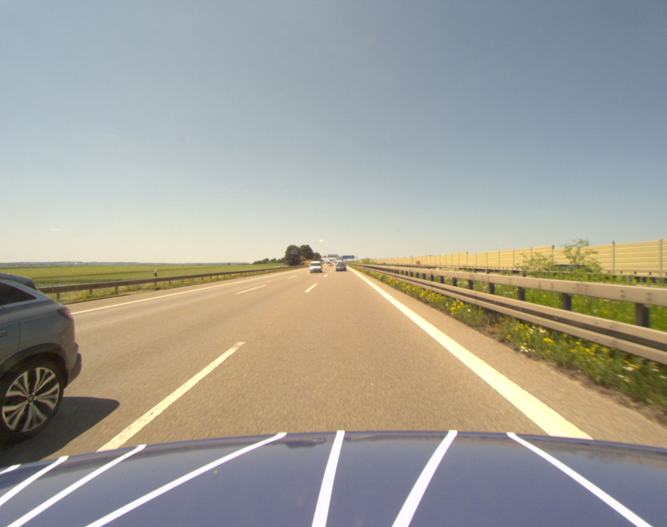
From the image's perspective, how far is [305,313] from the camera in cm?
1098

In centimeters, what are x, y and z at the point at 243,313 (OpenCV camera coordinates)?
(-309, 172, 1158)

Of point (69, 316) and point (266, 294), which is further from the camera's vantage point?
point (266, 294)

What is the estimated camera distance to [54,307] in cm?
369

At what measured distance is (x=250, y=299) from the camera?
52.0 feet

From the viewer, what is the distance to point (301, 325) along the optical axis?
8743 millimetres

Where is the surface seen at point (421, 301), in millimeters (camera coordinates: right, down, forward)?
(3066, 1305, 11413)

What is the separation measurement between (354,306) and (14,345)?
998 centimetres

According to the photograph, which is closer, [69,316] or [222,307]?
[69,316]

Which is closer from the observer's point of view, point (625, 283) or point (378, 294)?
point (625, 283)

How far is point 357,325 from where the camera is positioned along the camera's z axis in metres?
8.56

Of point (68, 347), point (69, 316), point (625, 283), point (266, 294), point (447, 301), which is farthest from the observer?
point (266, 294)

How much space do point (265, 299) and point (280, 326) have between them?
685cm

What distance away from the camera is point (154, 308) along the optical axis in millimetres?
13771

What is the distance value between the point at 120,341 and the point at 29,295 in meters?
4.97

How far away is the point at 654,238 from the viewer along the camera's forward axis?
29.1 metres

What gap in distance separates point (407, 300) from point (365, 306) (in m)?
1.98

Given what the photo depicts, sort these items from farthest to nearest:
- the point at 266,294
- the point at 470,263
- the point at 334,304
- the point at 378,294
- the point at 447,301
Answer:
the point at 470,263 → the point at 266,294 → the point at 378,294 → the point at 334,304 → the point at 447,301

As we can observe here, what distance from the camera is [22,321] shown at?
10.7ft

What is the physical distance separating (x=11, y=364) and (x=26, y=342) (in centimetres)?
27

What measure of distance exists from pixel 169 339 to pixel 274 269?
5797 cm

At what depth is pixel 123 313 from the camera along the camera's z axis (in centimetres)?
1259

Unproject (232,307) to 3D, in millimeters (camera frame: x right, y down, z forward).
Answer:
(-3931, 1737, 13023)
